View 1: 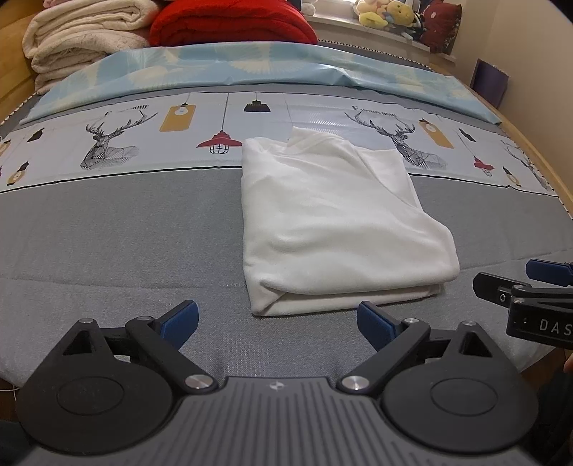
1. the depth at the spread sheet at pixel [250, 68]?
~25.3 inches
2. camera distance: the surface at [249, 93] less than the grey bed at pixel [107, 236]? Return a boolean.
false
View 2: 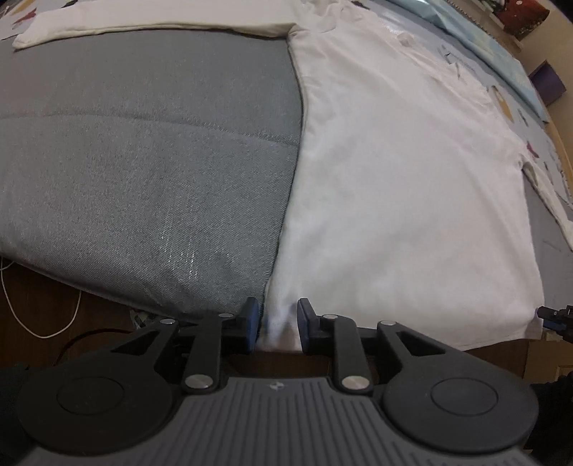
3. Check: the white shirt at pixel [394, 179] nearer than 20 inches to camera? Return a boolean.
true
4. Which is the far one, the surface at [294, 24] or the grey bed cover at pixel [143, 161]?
the surface at [294, 24]
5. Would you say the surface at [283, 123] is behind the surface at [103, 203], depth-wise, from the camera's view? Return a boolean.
true
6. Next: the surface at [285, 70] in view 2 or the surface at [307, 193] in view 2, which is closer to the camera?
the surface at [307, 193] in view 2
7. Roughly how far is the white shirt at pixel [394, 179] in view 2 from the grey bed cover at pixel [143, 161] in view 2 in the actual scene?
~9.1 inches
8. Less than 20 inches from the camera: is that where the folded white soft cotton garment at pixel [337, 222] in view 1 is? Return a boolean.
true
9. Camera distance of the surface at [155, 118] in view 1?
~19.0 inches
